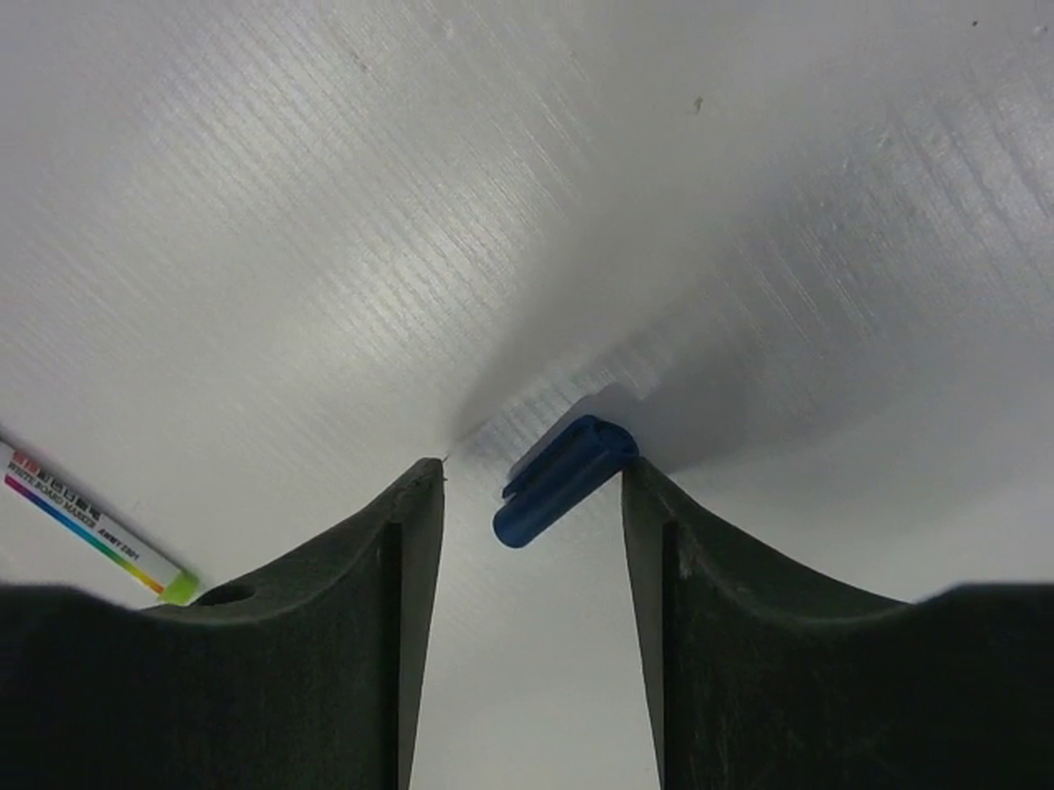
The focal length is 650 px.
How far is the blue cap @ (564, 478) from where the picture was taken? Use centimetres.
approx. 14.4 centimetres
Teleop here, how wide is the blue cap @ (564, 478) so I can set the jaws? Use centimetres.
approx. 1.4 centimetres
